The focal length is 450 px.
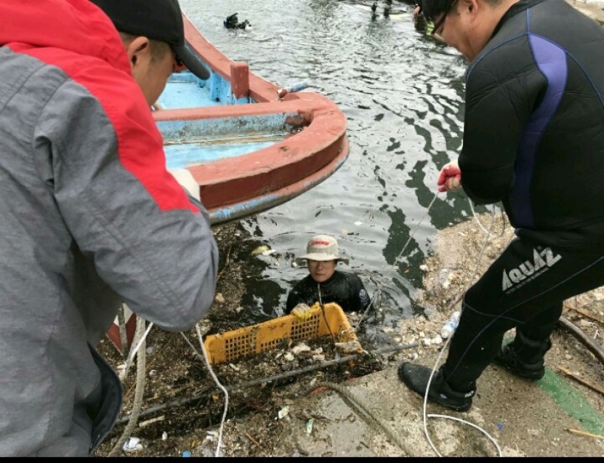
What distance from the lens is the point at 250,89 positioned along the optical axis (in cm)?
483

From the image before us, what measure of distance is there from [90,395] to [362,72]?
35.7 ft

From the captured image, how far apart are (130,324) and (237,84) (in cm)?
278

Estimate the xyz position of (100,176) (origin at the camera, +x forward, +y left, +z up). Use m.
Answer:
(0.88, 0.39, 0.11)

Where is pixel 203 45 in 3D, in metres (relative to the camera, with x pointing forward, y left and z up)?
(6.45, 1.39, 2.64)

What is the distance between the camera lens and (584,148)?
1.88 meters

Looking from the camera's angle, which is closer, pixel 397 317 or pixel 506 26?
pixel 506 26

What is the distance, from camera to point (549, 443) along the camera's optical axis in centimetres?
275

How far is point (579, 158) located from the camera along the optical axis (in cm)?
190

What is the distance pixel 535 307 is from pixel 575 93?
1.10m

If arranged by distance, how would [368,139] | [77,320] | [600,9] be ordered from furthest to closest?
[600,9] > [368,139] > [77,320]

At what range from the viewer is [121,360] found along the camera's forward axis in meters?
3.33

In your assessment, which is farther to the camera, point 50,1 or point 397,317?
point 397,317

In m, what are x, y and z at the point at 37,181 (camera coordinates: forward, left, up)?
(0.86, 0.50, 0.09)

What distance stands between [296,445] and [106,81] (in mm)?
2378

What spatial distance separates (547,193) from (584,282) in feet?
1.83

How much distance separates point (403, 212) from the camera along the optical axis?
6.16 metres

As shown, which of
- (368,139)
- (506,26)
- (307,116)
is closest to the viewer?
(506,26)

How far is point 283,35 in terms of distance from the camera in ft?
45.5

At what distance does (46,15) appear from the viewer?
0.89m

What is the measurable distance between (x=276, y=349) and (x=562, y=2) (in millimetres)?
2764

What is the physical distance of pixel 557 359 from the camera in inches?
136
